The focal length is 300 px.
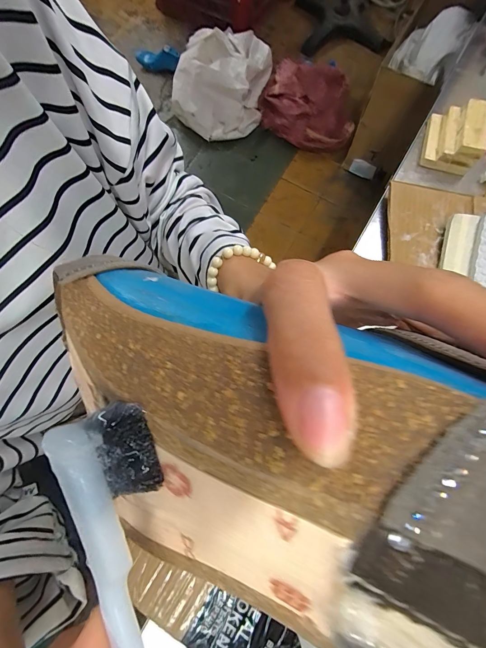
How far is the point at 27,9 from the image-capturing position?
0.447 ft

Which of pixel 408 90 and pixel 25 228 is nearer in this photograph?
pixel 25 228

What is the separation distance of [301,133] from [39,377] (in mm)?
1511

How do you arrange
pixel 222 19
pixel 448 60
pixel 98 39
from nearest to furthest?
pixel 98 39, pixel 448 60, pixel 222 19

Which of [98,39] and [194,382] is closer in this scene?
[194,382]

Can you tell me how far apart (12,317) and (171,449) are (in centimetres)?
19.5

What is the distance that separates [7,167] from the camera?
0.163 meters

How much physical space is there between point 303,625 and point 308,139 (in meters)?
1.616

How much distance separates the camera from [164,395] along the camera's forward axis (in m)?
0.075

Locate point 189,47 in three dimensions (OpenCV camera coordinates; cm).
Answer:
(-24.9, -130.0, 139.7)

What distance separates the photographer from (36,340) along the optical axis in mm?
228

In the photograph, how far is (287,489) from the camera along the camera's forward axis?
62mm

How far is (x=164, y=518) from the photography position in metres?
0.085

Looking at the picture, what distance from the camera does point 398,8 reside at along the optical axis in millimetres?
1612

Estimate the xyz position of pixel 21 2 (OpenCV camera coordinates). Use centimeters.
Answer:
(-10.0, -14.5, 13.4)

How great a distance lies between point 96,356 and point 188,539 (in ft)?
0.190

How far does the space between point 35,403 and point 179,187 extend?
0.233 m

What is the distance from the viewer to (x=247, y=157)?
138.4 cm

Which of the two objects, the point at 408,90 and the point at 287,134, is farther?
the point at 287,134

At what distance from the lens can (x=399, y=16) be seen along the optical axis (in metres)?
1.600

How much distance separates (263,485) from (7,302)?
0.213 meters

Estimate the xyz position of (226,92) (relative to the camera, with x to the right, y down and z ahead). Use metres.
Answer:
(-0.070, -1.010, 1.297)

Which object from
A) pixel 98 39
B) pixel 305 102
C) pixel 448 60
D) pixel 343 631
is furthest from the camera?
pixel 305 102
